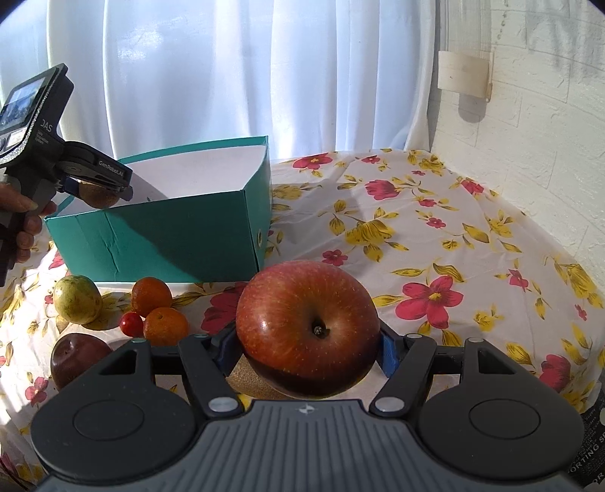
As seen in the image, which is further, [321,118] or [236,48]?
[321,118]

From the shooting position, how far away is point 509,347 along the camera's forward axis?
217 mm

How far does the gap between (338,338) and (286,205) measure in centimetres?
36.6

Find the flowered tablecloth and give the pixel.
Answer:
(434, 246)

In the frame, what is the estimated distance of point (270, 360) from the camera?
0.314 feet

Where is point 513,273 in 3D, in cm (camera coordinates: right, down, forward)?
(27.4, 2.5, 29.9)

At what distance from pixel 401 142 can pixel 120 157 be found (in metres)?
0.656

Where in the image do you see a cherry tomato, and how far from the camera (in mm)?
[131, 323], 239 mm

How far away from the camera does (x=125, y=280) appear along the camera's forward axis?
30.2cm

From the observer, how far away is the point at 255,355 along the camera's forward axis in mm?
99

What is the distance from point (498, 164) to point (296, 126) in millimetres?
424

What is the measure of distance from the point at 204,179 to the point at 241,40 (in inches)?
11.40

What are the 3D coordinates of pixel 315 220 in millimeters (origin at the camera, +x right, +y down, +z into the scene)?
(14, -49, 400)

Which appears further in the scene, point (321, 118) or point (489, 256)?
point (321, 118)

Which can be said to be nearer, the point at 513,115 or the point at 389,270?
the point at 389,270

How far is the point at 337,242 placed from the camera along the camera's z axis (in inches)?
14.10

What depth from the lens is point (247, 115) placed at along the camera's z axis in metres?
0.523

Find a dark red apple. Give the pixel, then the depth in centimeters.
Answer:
(77, 358), 16.1 centimeters

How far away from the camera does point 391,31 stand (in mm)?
451

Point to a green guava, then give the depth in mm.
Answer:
(77, 299), 226 mm

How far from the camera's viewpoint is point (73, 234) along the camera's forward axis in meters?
0.255

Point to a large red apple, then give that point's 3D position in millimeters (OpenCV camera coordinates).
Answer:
(306, 325), at (0, 25, 100)
